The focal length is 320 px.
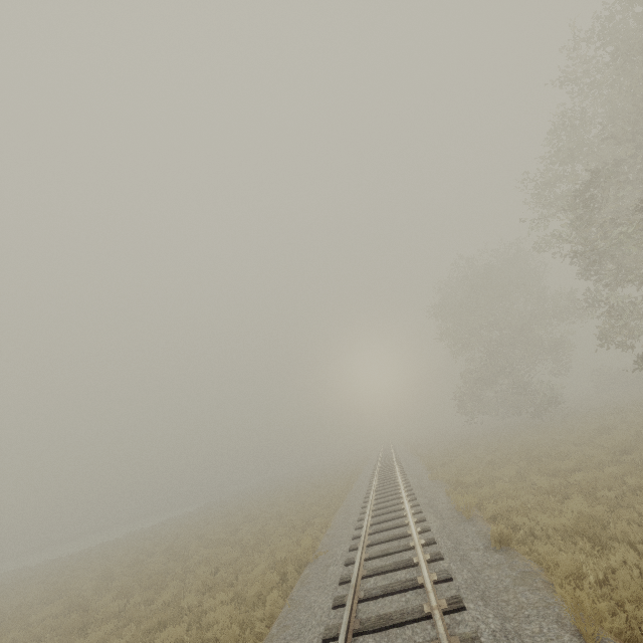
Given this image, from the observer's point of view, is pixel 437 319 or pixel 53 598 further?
pixel 437 319

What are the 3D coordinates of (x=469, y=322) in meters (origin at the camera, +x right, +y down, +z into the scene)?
(14.65, 0.05, 31.78)

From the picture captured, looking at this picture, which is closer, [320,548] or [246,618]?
[246,618]

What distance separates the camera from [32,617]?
44.5ft

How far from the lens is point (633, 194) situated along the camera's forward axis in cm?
1805

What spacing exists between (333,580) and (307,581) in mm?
1203

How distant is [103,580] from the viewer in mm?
16547

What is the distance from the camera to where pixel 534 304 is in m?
30.7

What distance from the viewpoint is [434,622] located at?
16.7 feet

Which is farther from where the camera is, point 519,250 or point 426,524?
point 519,250

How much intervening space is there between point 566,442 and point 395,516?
40.5 feet

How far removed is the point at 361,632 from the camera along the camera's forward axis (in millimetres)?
5410

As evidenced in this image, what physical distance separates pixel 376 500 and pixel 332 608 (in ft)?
31.5

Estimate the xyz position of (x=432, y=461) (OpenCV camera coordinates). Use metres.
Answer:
(8.59, 10.84, 24.88)

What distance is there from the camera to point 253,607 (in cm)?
896

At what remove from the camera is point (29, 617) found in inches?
550

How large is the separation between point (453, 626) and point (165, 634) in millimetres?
6905

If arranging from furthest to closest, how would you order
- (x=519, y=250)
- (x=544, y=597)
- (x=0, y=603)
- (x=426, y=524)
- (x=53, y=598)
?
1. (x=519, y=250)
2. (x=0, y=603)
3. (x=53, y=598)
4. (x=426, y=524)
5. (x=544, y=597)

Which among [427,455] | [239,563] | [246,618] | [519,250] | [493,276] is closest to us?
[246,618]

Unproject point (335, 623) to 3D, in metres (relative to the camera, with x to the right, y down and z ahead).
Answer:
(0.25, 5.64, 6.00)

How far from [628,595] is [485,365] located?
26326 mm
